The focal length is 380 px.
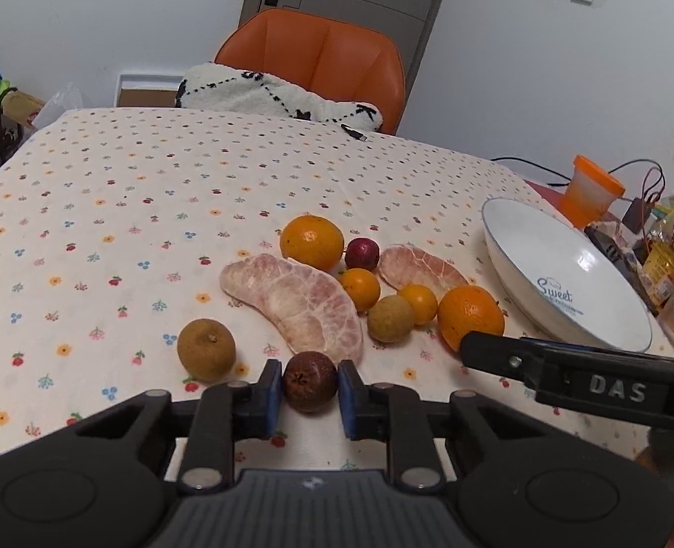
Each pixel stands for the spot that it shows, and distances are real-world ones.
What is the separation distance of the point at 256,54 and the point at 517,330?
85.9 cm

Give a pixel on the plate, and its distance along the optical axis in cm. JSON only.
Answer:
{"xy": [516, 227], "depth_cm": 35.0}

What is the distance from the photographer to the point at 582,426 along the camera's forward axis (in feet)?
0.646

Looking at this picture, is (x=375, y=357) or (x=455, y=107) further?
(x=455, y=107)

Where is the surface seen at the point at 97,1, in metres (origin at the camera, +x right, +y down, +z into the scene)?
(-0.960, -1.143, 0.983)

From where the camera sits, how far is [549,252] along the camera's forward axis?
35.5 cm

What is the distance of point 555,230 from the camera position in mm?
363

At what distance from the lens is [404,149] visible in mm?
505

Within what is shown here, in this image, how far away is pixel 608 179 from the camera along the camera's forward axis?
0.451 m

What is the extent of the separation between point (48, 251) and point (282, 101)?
2.292ft

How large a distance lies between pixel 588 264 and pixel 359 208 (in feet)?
0.866

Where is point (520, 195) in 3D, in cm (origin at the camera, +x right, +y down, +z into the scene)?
(28.9, -12.2, 52.5)

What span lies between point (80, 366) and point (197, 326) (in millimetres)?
62

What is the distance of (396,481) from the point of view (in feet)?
0.198

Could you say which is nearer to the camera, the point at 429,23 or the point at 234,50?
the point at 234,50

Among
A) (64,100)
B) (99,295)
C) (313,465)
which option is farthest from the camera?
(64,100)

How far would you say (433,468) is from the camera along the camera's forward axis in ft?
0.208

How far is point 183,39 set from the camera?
1.255 meters
